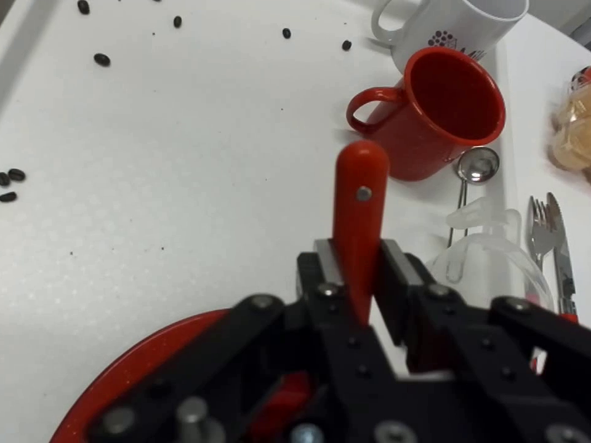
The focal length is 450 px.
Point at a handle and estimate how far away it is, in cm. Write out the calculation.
Pixel: (361, 203)
Edge pixels: (333, 229), (380, 234)
Size in pixels = sqrt((380 - 333)^2 + (234 - 229)^2) = 47 px
Actual size: about 1.7 cm
Distance from the camera = focal length * actual size / size in pixels = 450 * 1.7 / 47 = 16.3 cm
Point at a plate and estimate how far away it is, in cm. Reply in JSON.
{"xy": [140, 363], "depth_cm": 27.3}
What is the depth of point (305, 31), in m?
0.438
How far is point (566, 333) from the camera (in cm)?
11.0
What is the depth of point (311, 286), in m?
0.139
